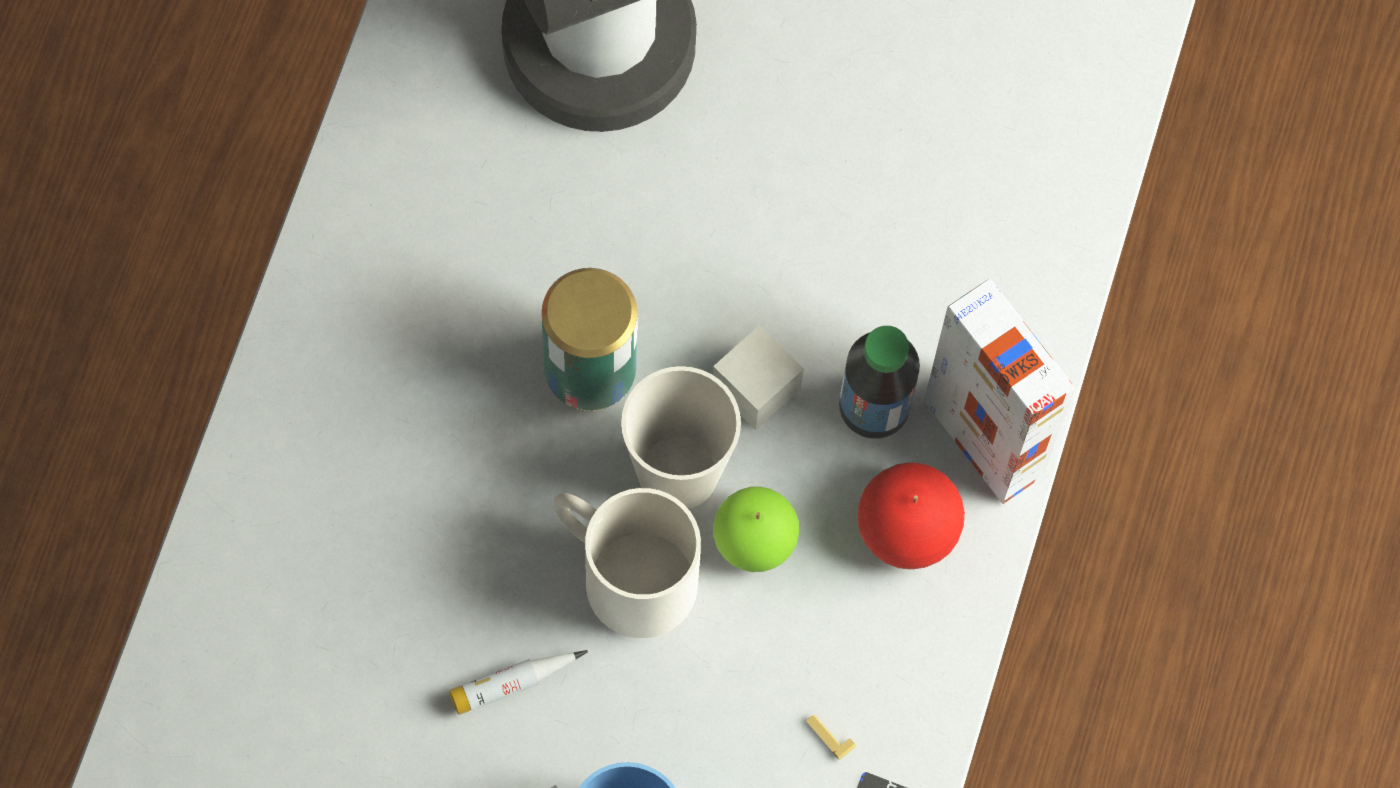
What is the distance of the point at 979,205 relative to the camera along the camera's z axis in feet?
8.865

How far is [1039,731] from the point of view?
3541mm

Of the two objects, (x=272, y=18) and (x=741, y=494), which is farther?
(x=272, y=18)

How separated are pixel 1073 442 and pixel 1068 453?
13 millimetres

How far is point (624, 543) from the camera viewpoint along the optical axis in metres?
2.608

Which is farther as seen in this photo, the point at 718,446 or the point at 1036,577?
the point at 1036,577

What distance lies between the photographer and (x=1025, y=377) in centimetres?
245.0

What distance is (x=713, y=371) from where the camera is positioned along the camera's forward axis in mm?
2619

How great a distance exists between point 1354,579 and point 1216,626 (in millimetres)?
145

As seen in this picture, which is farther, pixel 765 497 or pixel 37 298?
pixel 37 298

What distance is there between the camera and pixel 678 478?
2.512m

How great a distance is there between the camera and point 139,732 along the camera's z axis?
2560 mm

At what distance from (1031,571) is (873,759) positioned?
104.9 cm

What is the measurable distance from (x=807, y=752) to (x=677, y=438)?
9.65 inches

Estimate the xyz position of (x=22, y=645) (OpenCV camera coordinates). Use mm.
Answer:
(-650, 241, 3544)

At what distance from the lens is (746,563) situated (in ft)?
8.436

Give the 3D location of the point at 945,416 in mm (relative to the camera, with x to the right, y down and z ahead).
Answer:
(174, 16, 2625)
